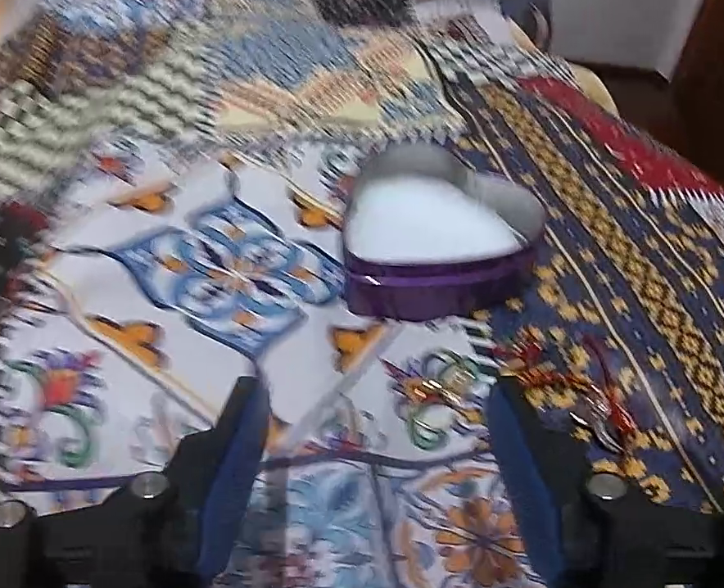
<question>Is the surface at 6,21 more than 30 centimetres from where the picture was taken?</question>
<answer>Yep</answer>
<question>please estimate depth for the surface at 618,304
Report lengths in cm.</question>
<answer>22.5 centimetres</answer>
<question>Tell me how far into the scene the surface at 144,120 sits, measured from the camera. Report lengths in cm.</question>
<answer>28.1 centimetres</answer>
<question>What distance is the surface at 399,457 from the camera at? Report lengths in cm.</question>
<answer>17.0 centimetres</answer>
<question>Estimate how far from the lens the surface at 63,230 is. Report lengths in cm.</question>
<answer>20.0 centimetres</answer>
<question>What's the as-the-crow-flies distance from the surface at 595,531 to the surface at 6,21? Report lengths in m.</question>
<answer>0.752 metres</answer>
